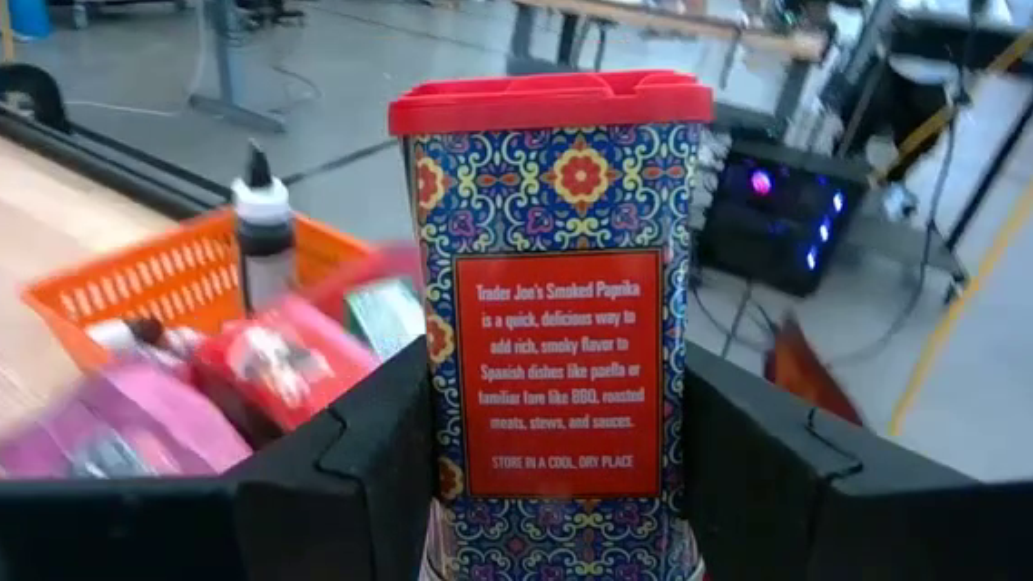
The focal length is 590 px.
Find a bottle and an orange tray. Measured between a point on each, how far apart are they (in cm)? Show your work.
Bottle: pixel (264, 233), depth ≈ 32.3 cm
Orange tray: pixel (167, 278), depth ≈ 34.7 cm
Difference across the image ≈ 7.2 cm
Depth difference = 34.7 - 32.3 = 2.4 cm
Straight-line distance = sqrt(difference across the image^2 + depth difference^2) = sqrt(7.2^2 + 2.4^2) = 7.6 cm
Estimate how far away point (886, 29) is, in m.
2.247
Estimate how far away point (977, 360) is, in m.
1.945
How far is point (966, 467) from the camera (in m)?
1.506
